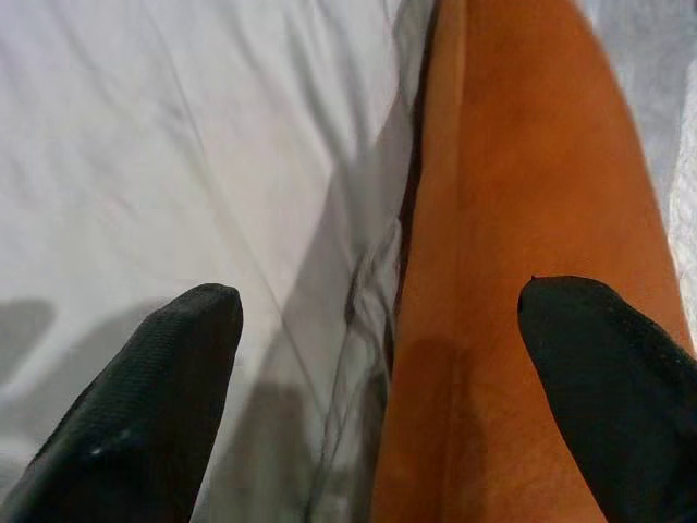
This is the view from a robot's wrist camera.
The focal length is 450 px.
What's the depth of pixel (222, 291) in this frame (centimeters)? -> The depth of pixel (222, 291) is 9.3 cm.
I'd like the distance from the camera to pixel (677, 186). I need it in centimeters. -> The camera sees pixel (677, 186) at a depth of 59.5 cm.
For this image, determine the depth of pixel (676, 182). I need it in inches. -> In camera coordinates, pixel (676, 182) has a depth of 23.4 in.
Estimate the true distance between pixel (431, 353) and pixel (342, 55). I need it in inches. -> The Euclidean distance from pixel (431, 353) to pixel (342, 55) measures 6.9 in.
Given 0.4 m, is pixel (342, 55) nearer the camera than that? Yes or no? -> Yes
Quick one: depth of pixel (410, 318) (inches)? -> The distance from the camera to pixel (410, 318) is 8.3 in.
